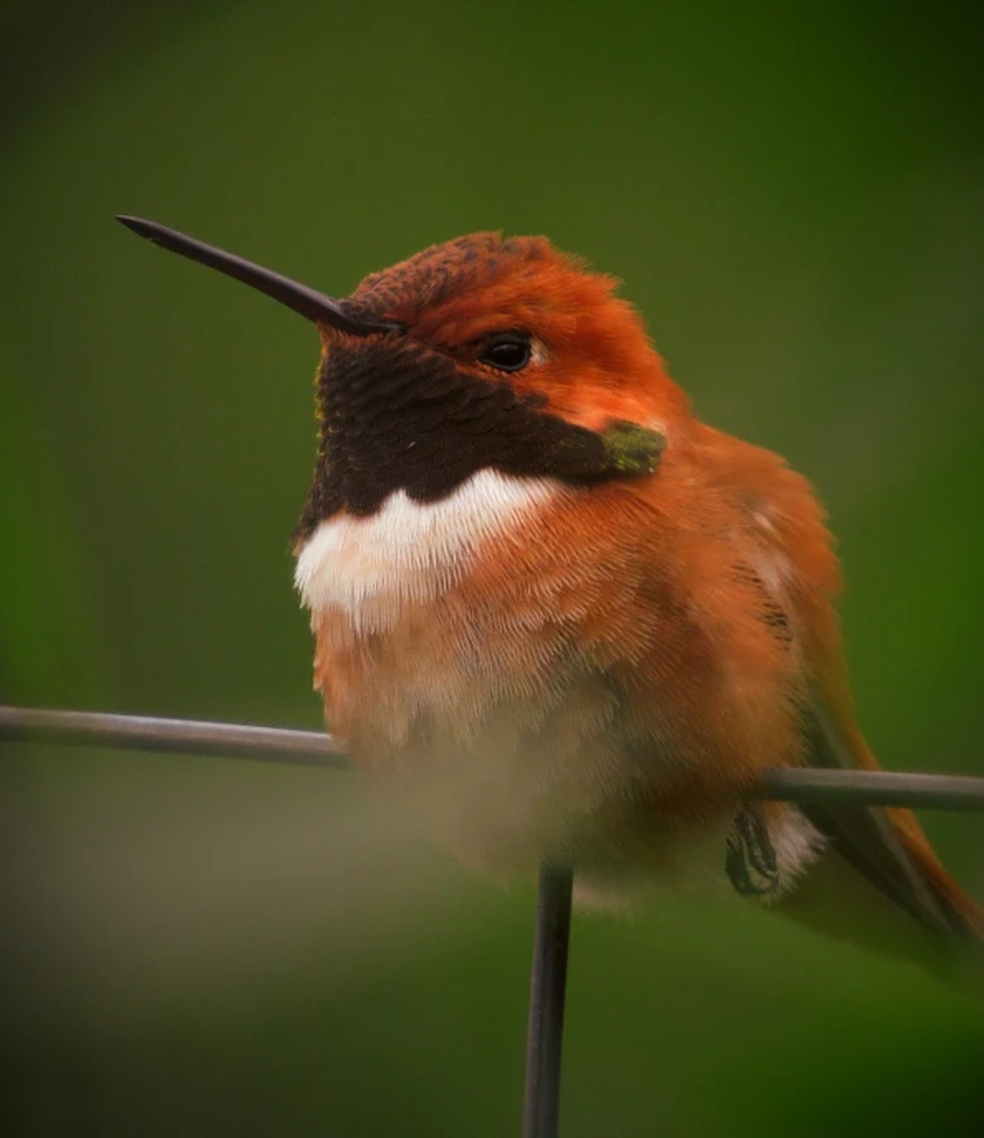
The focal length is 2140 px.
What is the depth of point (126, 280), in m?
0.144
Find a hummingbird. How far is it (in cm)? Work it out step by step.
Location: (577, 600)
Endpoints: (153, 222), (921, 958)
Size in the image = sqrt((921 - 153)**2 + (958 - 222)**2) = 1064 px
Real size ~ 5.9 cm
Depth = focal length * real size / size in the image = 2140 * 5.9 / 1064 = 11.9 cm
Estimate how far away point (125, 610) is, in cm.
13.4
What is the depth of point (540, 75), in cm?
10.6
